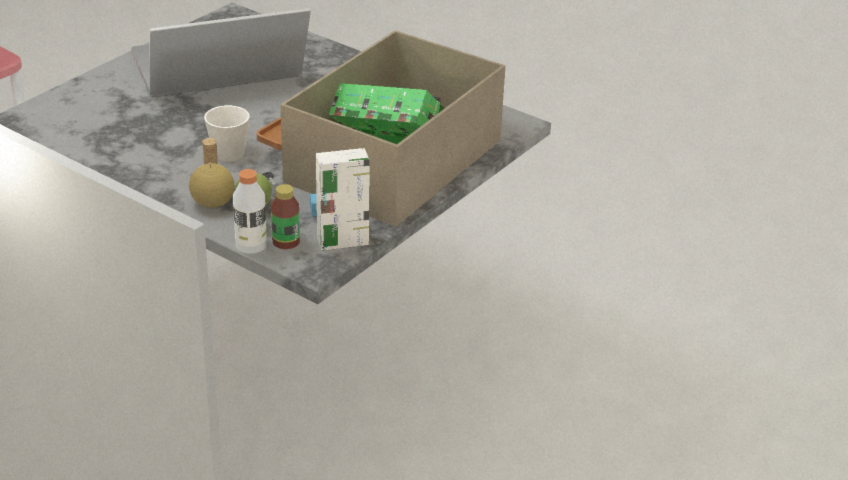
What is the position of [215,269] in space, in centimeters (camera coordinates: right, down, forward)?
(-54.4, 7.7, 365.3)

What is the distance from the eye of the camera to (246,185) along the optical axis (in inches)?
95.07

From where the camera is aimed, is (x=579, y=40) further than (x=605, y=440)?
Yes

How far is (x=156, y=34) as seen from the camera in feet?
9.083

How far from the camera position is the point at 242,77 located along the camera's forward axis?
2.968 metres

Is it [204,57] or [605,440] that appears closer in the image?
[204,57]

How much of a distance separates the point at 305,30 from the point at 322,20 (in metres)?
2.006

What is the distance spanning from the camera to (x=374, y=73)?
2820 mm

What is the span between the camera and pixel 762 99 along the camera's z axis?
450.1 cm

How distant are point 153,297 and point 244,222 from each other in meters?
0.304

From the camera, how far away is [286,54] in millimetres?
2948

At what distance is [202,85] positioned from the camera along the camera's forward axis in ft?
9.676

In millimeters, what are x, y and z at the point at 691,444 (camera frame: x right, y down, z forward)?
(604, 462, 3159)

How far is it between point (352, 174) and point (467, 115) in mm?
342

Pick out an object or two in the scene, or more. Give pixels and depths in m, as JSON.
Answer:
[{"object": "laptop", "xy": [223, 52], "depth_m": 2.879}]

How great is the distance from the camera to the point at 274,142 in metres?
2.768

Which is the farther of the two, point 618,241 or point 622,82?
point 622,82

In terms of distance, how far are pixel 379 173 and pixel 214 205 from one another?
1.028 ft
